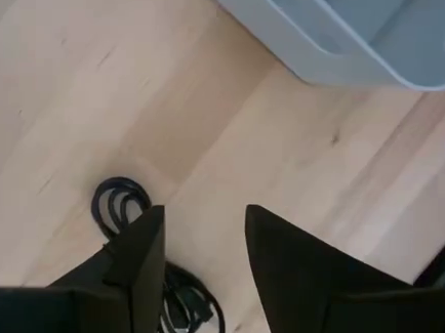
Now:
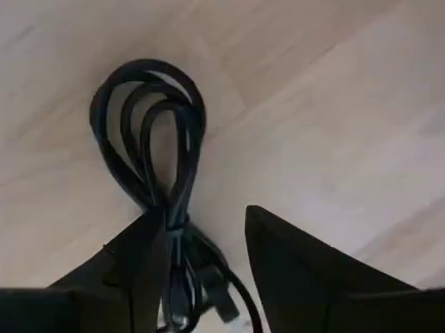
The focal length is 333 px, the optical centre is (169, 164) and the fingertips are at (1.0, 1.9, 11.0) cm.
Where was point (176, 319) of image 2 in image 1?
[178, 331]
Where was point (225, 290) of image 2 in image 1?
[208, 308]
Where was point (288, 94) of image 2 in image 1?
[199, 170]
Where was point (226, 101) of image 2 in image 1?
[163, 186]
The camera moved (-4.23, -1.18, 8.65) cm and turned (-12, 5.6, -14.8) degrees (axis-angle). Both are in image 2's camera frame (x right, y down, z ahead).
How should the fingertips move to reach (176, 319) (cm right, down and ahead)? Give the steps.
Same point in image 1: (178, 331)
Lens distortion: small
Corrected for the turn = (178, 331) rotated by (12, -5.6, 14.8) degrees = (115, 246)
Disparity in y = 246 − 319 = -73 px
Pixels from centre = 246 − 164 = 82 px
Depth = (focal length × move down − pixels from centre × move ahead) / disparity = (333 × (-1.18) − 82 × 8.65) / (-73) = (-392.94 − 709.3) / (-73) = -1102.24 / (-73) = 15.1 cm
Right of the camera = (x − centre x) × depth / focal length = (176 − 169) × 15.1 / 333 = 0.3 cm
Down from the camera = (y − centre y) × depth / focal length = (319 − 164) × 15.1 / 333 = 7.0 cm
Offset = (right, down, depth) − fingertips = (0.3, 7.0, 15.1) − (1.0, 1.9, 11.0) = (-0.7, 5.1, 4.1) cm
Is that point where the fingertips would close? no
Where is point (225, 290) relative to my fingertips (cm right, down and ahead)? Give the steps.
Same point in image 1: (208, 308)
Lens distortion: small
Corrected for the turn = (208, 308) rotated by (12, -5.6, 14.8) degrees = (147, 232)
Disparity in x = 147 − 225 = -78 px
Pixels from centre = 147 − 169 = -22 px
Depth = (focal length × move right − pixels from centre × move ahead) / disparity = (333 × (-4.23) − (-22) × 8.65) / (-78) = (-1408.59 − (-190.3)) / (-78) = -1218.29 / (-78) = 15.6 cm
Right of the camera = (x − centre x) × depth / focal length = (225 − 169) × 15.6 / 333 = 2.6 cm
Down from the camera = (y − centre y) × depth / focal length = (290 − 164) × 15.6 / 333 = 5.9 cm
Offset = (right, down, depth) − fingertips = (2.6, 5.9, 15.6) − (1.0, 1.9, 11.0) = (1.6, 4.0, 4.6) cm
Is that point where the fingertips would close? no
